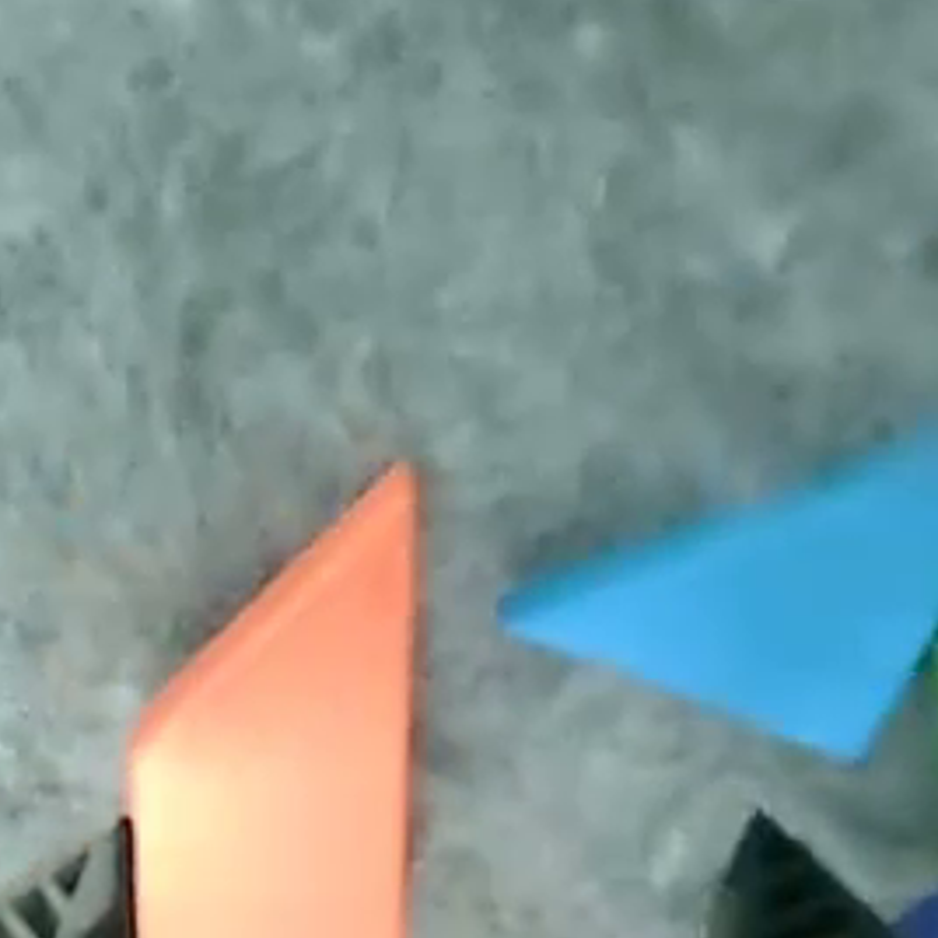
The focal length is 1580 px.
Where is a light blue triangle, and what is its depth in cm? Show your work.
Pixel: (799, 586)
Endpoints: (775, 497), (869, 745)
Span in the image = √((869 − 775)² + (745 − 497)²) = 265 px
Real span ≈ 2.3 cm
Distance = focal length × real span ÷ span in the image = 1580 × 2.3 ÷ 265 = 13.7 cm
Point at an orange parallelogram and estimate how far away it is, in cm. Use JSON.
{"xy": [278, 817], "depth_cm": 13.6}
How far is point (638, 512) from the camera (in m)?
0.138
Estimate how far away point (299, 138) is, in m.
0.128
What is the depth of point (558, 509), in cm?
13.8
